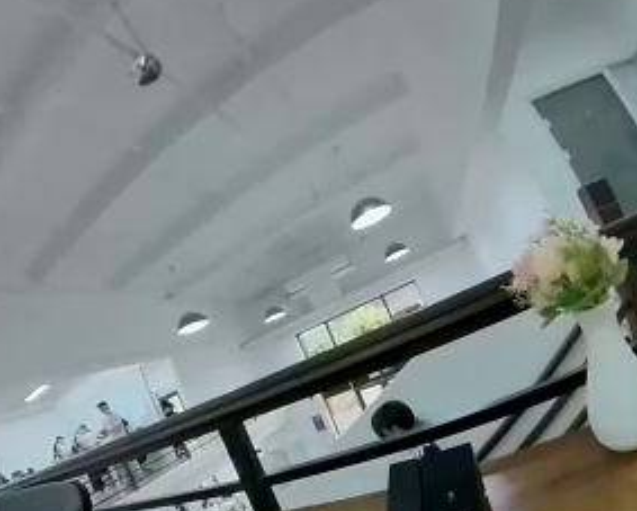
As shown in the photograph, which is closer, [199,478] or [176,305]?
[199,478]

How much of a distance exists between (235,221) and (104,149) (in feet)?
8.090

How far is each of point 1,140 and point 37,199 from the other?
100.8 cm

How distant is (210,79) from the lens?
3406 millimetres

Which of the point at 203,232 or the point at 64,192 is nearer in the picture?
the point at 64,192

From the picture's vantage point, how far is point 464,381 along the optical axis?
1.984 meters

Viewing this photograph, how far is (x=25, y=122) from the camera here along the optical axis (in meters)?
2.614

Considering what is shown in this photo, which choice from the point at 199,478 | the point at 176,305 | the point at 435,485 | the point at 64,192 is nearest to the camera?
the point at 435,485

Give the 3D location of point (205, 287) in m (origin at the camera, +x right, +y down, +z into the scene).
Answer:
(-2.168, 0.553, 6.416)

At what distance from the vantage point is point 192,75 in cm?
326.3

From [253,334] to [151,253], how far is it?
2.464 metres

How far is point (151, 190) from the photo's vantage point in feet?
14.220

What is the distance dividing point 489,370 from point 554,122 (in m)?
2.709

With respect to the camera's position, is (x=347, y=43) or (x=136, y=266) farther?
(x=136, y=266)

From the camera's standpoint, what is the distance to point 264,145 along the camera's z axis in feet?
14.981

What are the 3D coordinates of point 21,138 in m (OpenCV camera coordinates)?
(-2.783, -1.324, 2.709)

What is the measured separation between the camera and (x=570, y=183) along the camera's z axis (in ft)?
9.810

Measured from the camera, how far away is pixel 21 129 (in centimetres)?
263.6

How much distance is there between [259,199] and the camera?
5431 mm

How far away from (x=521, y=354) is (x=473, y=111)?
7.402 feet

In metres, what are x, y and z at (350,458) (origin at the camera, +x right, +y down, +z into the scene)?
(0.083, 0.471, 0.709)

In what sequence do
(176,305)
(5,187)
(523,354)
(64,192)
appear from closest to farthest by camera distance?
(523,354) → (5,187) → (64,192) → (176,305)

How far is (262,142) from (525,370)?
3937 millimetres
